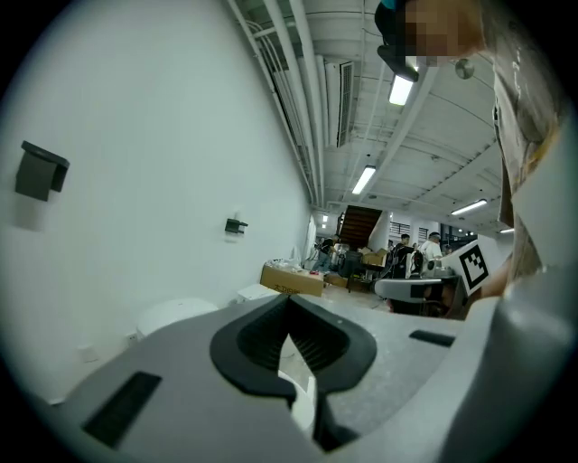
| nearest pick (pixel (313, 221), pixel (282, 265)) | pixel (282, 265) |
| nearest pick (pixel (247, 284), pixel (367, 181)) | pixel (247, 284) |
| nearest pick (pixel (351, 155), pixel (396, 184)) | pixel (351, 155) |
| lens-to-pixel (366, 272) distance | 368 centimetres |
| distance pixel (367, 181) to pixel (247, 284) | 286 centimetres |
